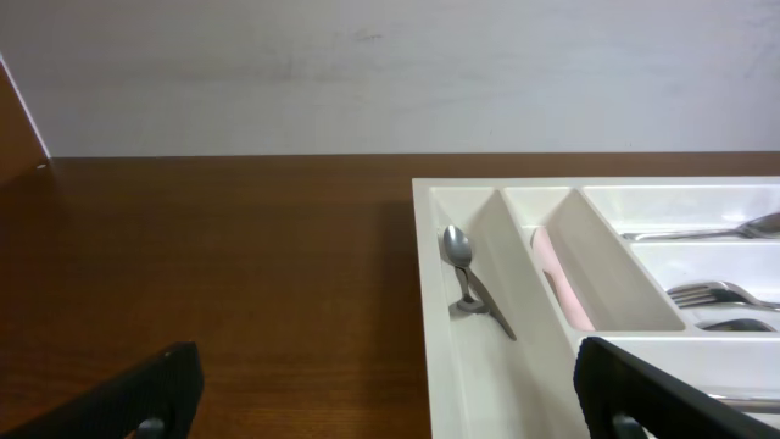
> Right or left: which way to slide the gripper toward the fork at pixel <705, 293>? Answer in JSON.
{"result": "right"}
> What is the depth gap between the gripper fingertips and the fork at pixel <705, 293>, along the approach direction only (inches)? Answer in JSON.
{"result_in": 7.8}
